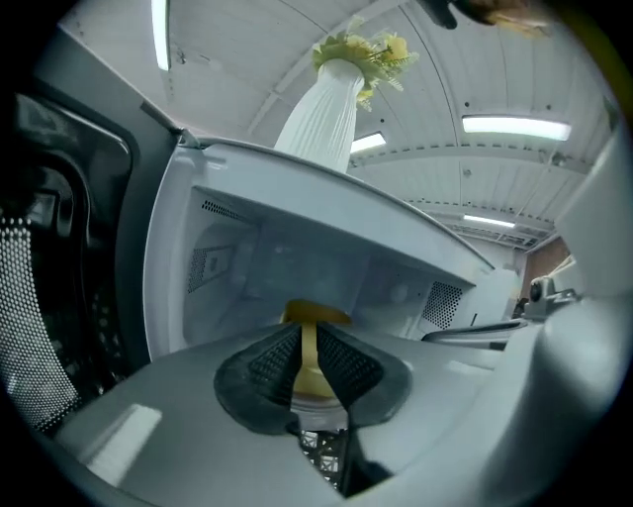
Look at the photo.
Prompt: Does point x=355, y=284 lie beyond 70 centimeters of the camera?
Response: No.

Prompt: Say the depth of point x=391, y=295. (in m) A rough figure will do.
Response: 0.26

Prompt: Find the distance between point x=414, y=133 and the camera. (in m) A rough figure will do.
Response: 1.61

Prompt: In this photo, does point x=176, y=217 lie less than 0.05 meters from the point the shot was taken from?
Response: No.

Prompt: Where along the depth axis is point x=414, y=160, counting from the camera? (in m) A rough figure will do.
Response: 2.02

